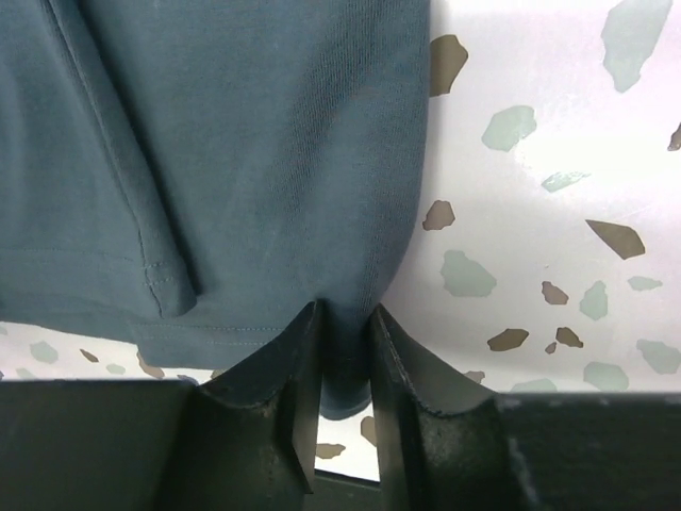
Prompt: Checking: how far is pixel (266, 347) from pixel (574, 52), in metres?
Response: Best guess: 0.103 metres.

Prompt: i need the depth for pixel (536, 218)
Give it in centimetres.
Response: About 12.1 centimetres.

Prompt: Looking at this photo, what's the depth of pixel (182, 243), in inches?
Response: Close to 5.9 inches.

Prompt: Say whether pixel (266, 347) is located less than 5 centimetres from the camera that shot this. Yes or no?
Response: no

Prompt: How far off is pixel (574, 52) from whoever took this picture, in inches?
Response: The camera is 3.9 inches from pixel (574, 52).

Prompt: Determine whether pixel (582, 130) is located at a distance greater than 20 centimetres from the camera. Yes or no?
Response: no

